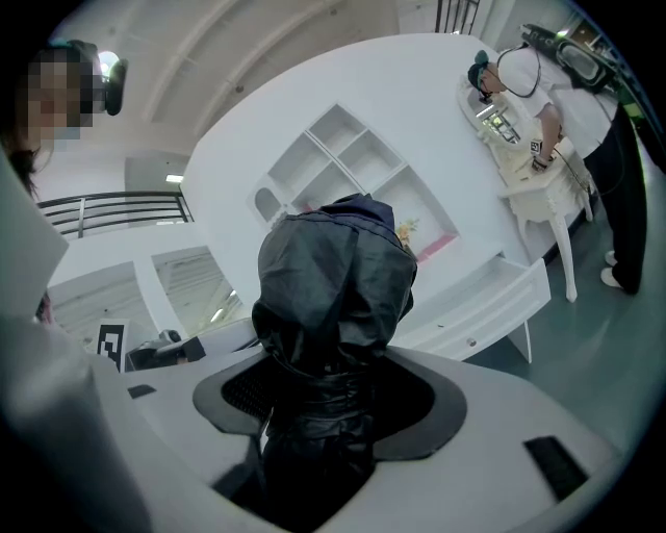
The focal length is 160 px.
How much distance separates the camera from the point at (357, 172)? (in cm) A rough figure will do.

approx. 105 centimetres

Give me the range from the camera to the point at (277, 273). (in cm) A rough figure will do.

approx. 8 centimetres

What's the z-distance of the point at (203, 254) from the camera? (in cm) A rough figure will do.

approx. 199 centimetres

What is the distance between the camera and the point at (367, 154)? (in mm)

approx. 995 millimetres

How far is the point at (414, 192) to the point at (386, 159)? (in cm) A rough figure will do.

approx. 29 centimetres

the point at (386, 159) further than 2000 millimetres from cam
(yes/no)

no

